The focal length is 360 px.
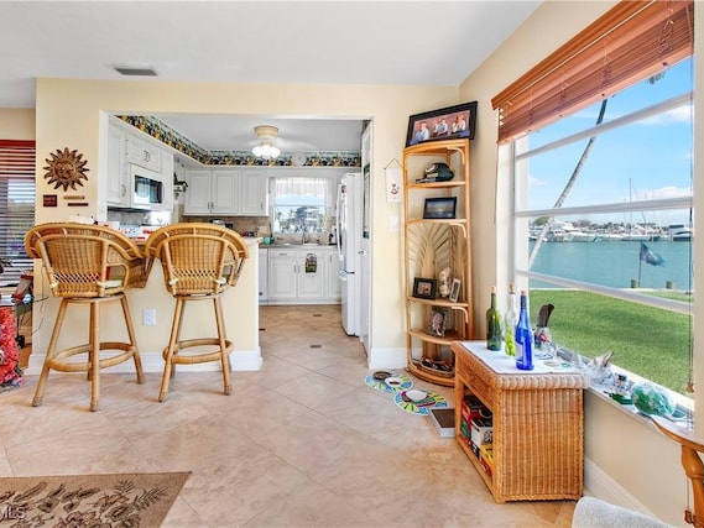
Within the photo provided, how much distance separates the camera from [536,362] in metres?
1.66

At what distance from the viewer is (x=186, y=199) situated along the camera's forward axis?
18.6 feet

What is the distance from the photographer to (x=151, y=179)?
13.2 ft

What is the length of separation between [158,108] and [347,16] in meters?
1.75

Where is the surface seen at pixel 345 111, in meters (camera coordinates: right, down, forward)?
(-0.06, -1.26, 2.99)

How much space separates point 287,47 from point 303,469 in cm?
251

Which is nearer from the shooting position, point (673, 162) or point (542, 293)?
point (673, 162)

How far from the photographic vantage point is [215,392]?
98.1 inches

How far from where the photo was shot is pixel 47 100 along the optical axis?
276 centimetres

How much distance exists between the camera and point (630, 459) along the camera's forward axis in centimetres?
142

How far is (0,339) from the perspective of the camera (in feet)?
7.97

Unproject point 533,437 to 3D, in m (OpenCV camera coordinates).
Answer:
(0.75, 0.72, 1.53)

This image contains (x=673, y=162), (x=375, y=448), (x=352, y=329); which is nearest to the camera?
(x=673, y=162)

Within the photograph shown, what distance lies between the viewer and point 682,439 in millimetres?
857

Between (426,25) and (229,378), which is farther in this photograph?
(229,378)

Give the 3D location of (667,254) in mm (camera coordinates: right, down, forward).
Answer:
(1174, -37, 1401)

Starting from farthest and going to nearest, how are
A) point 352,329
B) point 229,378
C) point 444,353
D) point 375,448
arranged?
point 352,329 → point 444,353 → point 229,378 → point 375,448

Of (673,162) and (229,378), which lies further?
(229,378)

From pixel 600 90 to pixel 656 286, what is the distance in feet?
2.65

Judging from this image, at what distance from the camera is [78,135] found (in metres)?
2.80

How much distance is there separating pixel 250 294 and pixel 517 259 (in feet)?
6.63

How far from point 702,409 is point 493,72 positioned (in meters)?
2.22

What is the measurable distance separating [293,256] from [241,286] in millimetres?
2691
